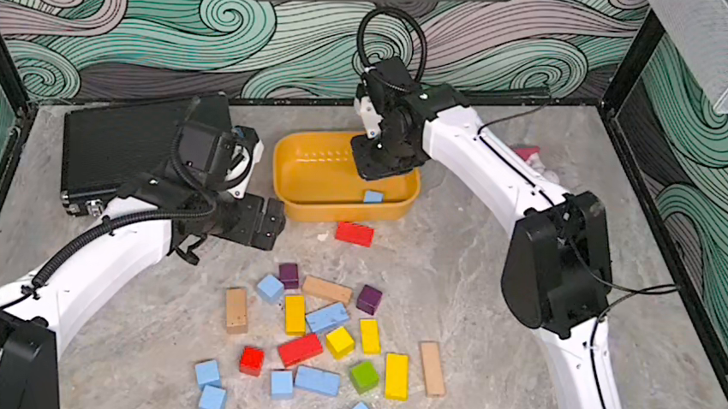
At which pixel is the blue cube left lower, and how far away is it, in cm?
(212, 400), 84.0 cm
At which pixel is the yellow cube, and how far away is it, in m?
(342, 344), 0.896 m
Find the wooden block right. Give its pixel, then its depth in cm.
(433, 360), 89.1 cm
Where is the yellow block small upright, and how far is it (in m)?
(370, 329), 0.924 m
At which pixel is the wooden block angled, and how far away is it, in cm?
(312, 285), 97.6 cm
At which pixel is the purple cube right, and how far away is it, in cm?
(369, 298), 94.7 cm
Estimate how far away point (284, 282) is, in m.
0.95
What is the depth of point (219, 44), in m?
1.18
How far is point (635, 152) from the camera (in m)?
1.22
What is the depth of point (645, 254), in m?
1.02
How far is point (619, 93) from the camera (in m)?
1.23
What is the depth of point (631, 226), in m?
1.05
